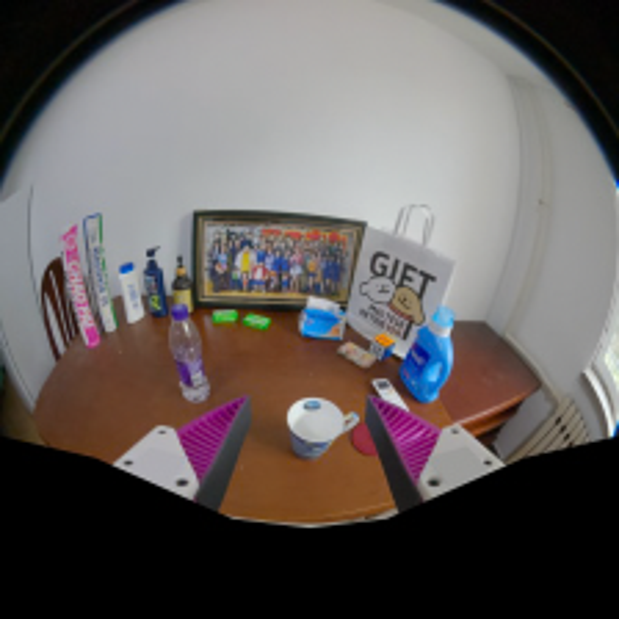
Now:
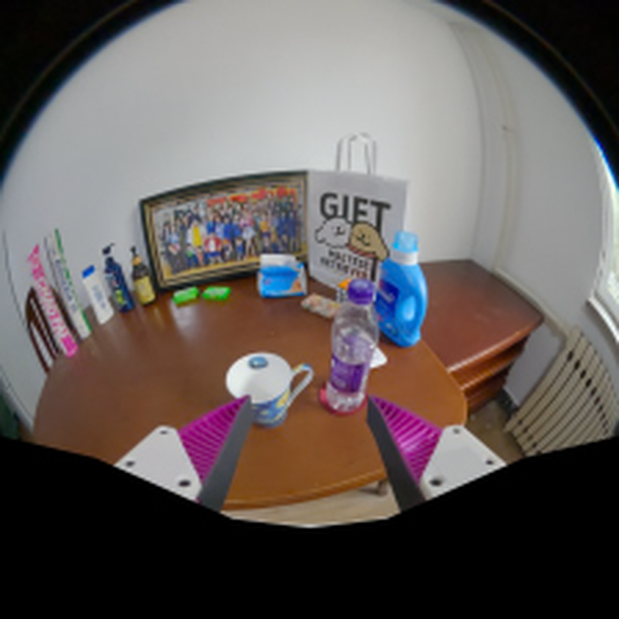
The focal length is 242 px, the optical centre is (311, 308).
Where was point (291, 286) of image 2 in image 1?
[330, 330]
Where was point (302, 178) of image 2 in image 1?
[356, 228]
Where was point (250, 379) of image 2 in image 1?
[300, 418]
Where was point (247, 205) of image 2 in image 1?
[299, 243]
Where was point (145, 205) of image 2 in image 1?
[198, 218]
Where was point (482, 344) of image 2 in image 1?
[484, 405]
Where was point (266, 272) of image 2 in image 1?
[310, 313]
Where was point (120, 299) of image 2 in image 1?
[155, 304]
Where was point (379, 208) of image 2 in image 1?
[425, 279]
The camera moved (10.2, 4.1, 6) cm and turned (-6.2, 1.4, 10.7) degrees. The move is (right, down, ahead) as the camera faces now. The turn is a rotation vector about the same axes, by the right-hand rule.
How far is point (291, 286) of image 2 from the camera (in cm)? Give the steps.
Match in image 1: (330, 330)
Lens distortion: small
Without the rotation = (330, 330) rotated by (6.2, -1.4, -10.7) degrees = (325, 301)
Shift in x = 325 − 291 = 34 px
Pixels from centre = 325 − 311 = 14 px
Depth = (focal length × move right − pixels from centre × move ahead) / shift = (242 × 10.2 − 14 × 6) / 34 = (2468.4 − 84) / 34 = 2384.4 / 34 = 70.1 cm
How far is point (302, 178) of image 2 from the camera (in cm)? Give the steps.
Match in image 1: (356, 228)
Lens distortion: too large to triangulate
Depth by eye ≈ 72.9 cm
